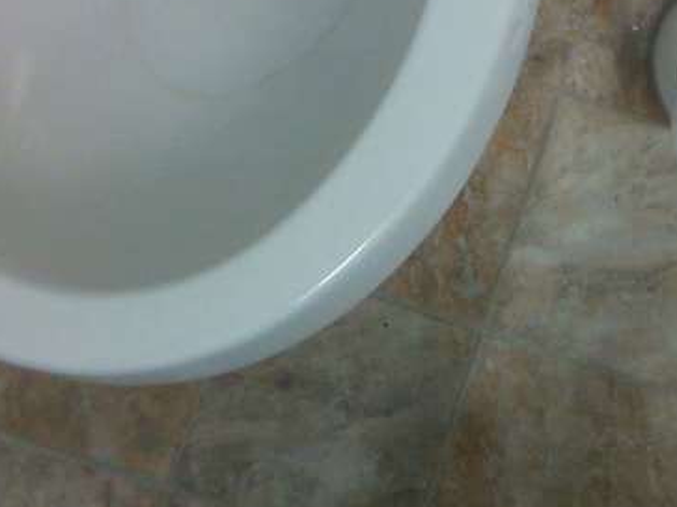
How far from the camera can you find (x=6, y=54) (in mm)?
647

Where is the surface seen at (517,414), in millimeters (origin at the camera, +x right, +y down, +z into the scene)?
(139, 125, 875)

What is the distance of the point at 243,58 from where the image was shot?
70.2 cm

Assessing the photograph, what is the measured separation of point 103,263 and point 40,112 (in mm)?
125

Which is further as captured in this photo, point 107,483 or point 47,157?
point 107,483

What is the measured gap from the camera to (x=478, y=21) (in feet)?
1.66

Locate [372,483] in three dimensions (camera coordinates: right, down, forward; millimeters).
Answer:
(26, 179, 886)

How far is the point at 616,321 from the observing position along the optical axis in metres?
0.87

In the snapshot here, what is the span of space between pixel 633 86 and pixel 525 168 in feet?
0.35

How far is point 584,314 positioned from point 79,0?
0.44 meters

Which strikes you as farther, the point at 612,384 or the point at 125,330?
the point at 612,384

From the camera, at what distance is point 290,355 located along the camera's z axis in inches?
35.12

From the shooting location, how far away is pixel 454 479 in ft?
2.89

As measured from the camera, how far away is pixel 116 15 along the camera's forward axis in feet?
2.29

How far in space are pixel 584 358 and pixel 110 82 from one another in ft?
1.37

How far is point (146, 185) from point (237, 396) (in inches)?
12.08

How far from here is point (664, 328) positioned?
865 millimetres

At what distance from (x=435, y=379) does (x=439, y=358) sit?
0.02 metres

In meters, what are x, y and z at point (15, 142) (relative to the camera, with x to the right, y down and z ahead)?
(-0.174, -0.061, 0.629)

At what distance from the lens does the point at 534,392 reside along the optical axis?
874 millimetres

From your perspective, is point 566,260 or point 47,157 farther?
point 566,260
